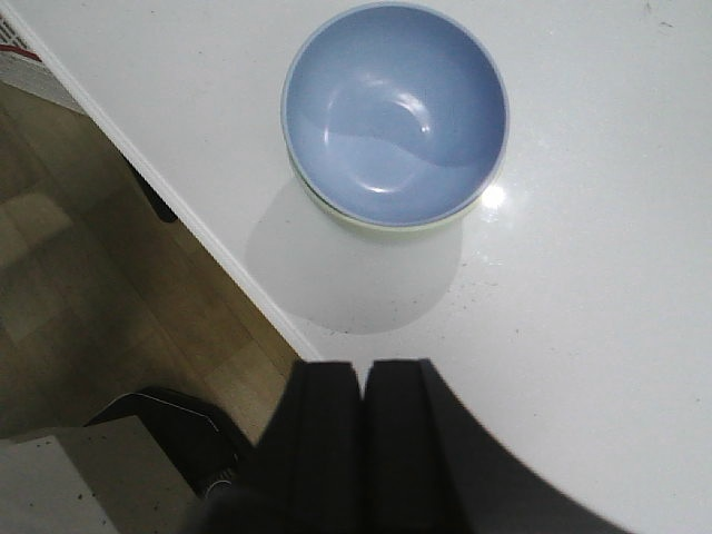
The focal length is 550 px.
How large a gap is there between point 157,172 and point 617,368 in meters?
0.333

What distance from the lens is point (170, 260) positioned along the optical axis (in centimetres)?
120.4

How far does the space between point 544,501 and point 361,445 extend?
0.030 meters

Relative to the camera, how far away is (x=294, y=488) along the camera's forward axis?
0.076 metres

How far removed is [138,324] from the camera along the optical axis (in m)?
1.152

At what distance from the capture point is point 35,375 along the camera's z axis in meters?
1.112

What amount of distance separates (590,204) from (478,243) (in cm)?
8.5

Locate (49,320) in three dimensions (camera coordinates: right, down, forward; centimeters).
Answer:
(-63.4, 14.0, 115.7)

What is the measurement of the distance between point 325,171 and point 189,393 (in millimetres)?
864

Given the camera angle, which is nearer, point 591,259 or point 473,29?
point 591,259

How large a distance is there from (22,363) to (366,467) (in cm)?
124.7

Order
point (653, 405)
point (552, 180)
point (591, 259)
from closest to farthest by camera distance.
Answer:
point (653, 405) < point (591, 259) < point (552, 180)

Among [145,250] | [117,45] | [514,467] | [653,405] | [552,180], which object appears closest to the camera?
[514,467]

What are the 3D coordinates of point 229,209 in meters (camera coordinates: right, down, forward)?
(-0.086, -0.031, 0.382)

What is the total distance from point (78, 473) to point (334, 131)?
0.532 metres

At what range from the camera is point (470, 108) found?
0.355 meters

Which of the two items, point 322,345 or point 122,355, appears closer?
point 322,345

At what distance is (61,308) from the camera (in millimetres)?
1168

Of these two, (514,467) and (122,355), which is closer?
(514,467)

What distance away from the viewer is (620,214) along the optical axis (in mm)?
380

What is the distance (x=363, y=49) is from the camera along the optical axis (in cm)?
34.9

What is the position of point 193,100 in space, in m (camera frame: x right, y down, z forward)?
(-0.121, -0.117, 0.419)

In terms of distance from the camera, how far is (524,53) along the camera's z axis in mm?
438
